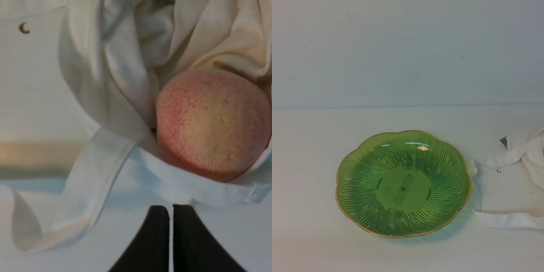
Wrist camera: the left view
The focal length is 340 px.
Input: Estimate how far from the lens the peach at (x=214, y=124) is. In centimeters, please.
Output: The range from the camera to the peach at (x=214, y=124) is 20.6 cm.
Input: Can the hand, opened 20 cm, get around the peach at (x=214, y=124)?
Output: yep
